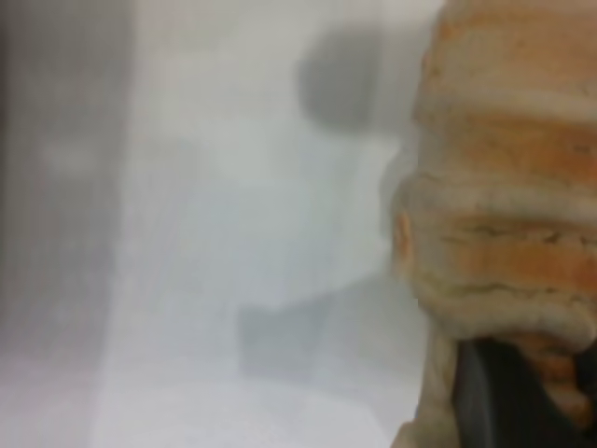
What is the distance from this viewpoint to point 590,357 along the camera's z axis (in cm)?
10.9

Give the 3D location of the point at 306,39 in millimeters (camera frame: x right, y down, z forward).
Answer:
(4, -55, 165)

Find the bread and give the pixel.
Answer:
(504, 187)

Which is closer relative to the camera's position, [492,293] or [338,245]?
[492,293]

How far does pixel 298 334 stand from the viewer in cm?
18.7

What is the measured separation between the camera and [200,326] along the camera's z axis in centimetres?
18.7

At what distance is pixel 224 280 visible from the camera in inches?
7.22

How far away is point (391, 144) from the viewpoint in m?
0.173

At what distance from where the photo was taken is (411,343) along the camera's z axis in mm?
187

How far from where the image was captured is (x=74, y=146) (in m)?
0.174

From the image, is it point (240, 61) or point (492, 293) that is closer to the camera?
point (492, 293)

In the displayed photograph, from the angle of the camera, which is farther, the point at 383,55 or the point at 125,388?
the point at 125,388

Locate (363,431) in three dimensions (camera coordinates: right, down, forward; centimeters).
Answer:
(2.4, 6.9, 19.4)

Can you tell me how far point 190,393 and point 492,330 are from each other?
123mm

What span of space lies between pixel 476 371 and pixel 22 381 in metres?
0.153

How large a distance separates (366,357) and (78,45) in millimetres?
131

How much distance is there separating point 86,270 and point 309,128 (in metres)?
0.084

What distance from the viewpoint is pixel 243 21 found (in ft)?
0.539
